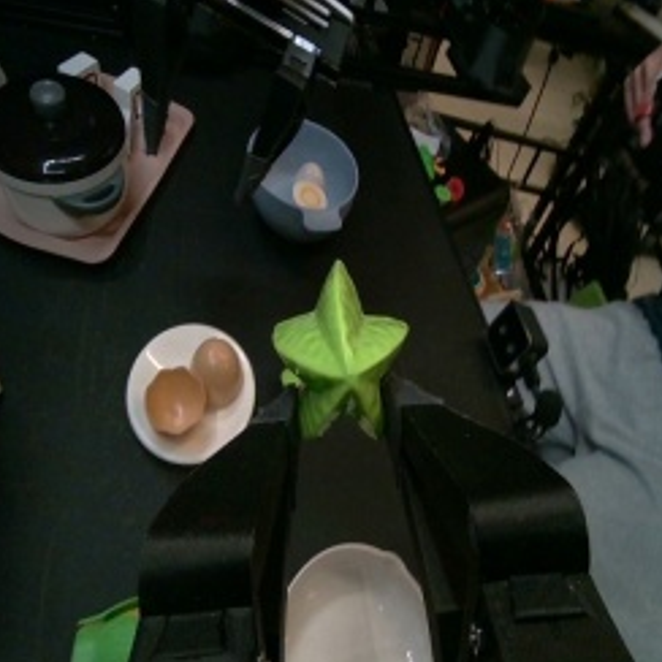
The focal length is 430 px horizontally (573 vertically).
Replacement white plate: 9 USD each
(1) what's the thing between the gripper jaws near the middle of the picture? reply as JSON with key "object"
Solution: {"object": "green star-shaped object"}
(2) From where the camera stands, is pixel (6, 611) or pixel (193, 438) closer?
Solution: Pixel (6, 611)
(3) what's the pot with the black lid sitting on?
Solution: It's sitting on a pink tray.
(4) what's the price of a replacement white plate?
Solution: A replacement white plate is 9 USD.
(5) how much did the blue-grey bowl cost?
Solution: I can't tell what the bowl cost from the photo.
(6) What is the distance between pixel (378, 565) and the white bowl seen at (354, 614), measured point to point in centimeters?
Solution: 3.1 centimetres
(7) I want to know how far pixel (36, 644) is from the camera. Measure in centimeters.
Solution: 25.4 centimetres
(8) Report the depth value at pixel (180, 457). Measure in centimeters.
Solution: 32.2 centimetres
